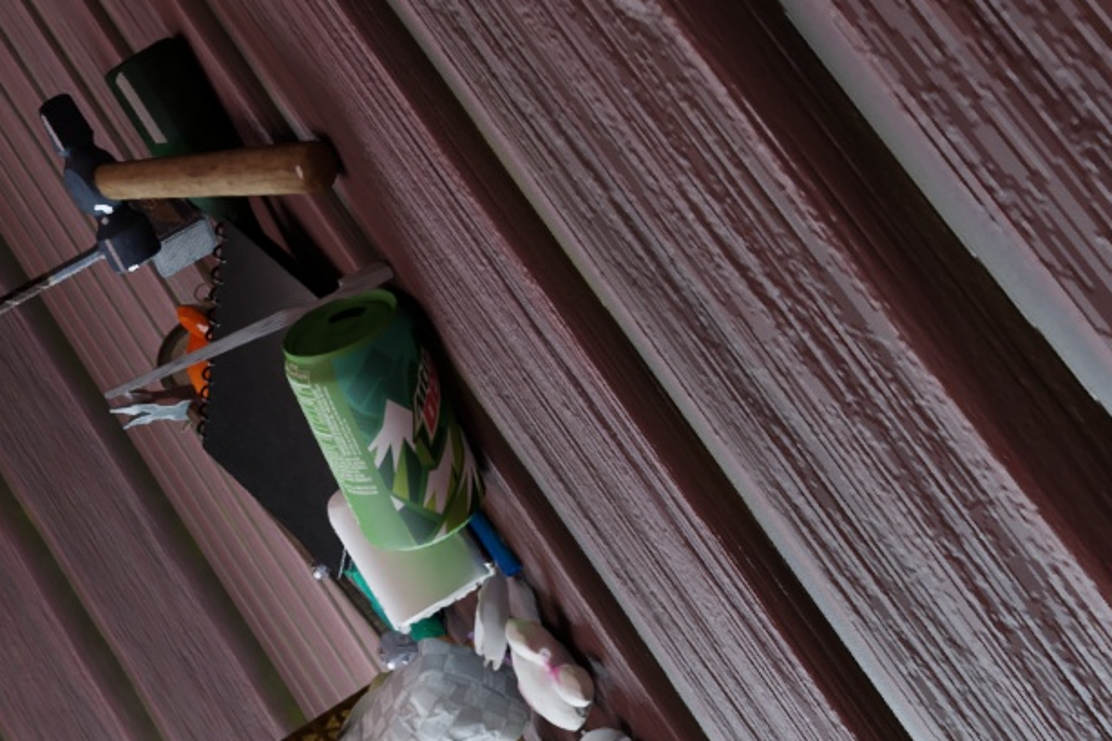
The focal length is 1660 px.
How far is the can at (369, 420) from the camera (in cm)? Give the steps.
Opposite edges: (328, 302), (443, 540)
Real size across the line of sight ≈ 16.0 cm
Size in pixels = √((443 − 328)² + (540 − 302)²) = 264 px
Depth = focal length × real size ÷ size in pixels = 1660 × 16.0 ÷ 264 = 100.6 cm
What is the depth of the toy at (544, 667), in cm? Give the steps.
Opposite edges: (504, 631), (587, 718)
Real size across the line of sight ≈ 7.9 cm
Size in pixels = √((587 − 504)² + (718 − 631)²) = 120 px
Depth = focal length × real size ÷ size in pixels = 1660 × 7.9 ÷ 120 = 109.3 cm
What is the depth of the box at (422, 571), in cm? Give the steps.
Opposite edges: (336, 494), (419, 622)
Real size across the line of sight ≈ 10.1 cm
Size in pixels = √((419 − 336)² + (622 − 494)²) = 153 px
Depth = focal length × real size ÷ size in pixels = 1660 × 10.1 ÷ 153 = 109.6 cm
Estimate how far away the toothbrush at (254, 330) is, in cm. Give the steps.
Opposite edges: (113, 399), (390, 268)
Real size across the line of sight ≈ 17.6 cm
Size in pixels = √((390 − 113)² + (399 − 268)²) = 306 px
Depth = focal length × real size ÷ size in pixels = 1660 × 17.6 ÷ 306 = 95.5 cm
